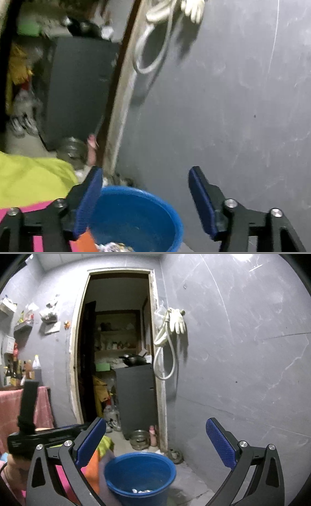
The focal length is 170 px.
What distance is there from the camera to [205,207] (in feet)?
0.269

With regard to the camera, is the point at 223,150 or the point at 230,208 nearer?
the point at 230,208

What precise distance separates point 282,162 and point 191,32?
674mm

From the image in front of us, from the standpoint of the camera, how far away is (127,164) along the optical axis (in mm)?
1087

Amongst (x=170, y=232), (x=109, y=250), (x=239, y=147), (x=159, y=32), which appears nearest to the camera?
(x=170, y=232)

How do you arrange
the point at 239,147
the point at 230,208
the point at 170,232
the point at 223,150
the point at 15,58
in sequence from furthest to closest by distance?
the point at 15,58 → the point at 223,150 → the point at 239,147 → the point at 170,232 → the point at 230,208

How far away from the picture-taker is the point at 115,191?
1.480 feet

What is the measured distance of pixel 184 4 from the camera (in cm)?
59.2

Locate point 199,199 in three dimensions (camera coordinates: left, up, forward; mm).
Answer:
(-27, -44, 92)

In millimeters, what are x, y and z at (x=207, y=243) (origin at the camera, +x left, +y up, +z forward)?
(-258, -551, 633)

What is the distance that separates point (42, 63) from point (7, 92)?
0.437 m

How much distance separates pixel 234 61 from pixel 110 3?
1.500 metres

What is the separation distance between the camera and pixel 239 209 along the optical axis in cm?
7.1

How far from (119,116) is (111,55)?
50.8 centimetres

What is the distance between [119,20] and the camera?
1.230 meters

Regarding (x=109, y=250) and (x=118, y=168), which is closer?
(x=109, y=250)

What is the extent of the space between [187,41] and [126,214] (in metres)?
0.763

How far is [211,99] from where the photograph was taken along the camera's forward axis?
2.152 feet

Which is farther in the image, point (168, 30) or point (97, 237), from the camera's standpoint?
point (168, 30)

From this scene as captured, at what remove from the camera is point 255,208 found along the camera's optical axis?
0.503 m

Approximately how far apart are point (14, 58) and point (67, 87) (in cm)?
73.8

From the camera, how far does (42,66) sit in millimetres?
1127

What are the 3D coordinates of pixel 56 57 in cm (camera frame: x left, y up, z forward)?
(59.9, 42.0, 84.4)
